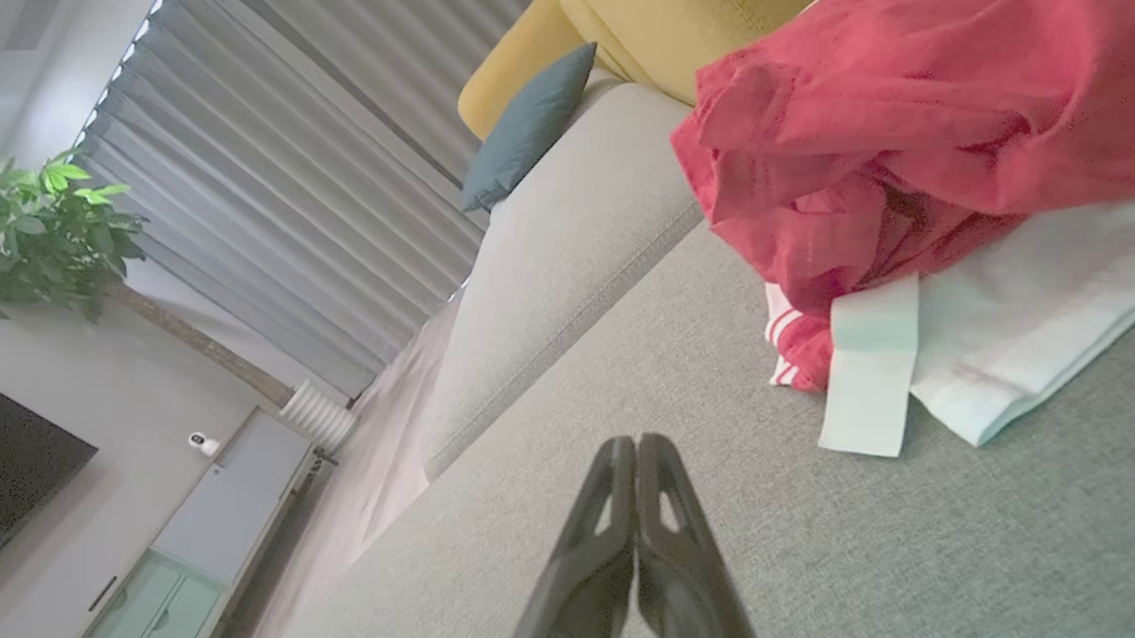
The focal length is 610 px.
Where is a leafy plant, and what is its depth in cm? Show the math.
Location: (47, 229)
Endpoints: (47, 302), (51, 159)
Apparent size = sqrt((51 - 47)^2 + (302 - 159)^2) = 143 px
Physical size ≈ 69.7 cm
Distance from the camera = focal length * physical size / apparent size = 610 * 69.7 / 143 = 297.3 cm
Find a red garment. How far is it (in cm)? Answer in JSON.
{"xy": [1073, 55], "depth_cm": 14.1}
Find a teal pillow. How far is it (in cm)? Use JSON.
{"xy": [533, 123], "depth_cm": 163.7}
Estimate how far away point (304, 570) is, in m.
2.347
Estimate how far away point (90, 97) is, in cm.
320.8
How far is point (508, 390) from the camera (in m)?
0.699
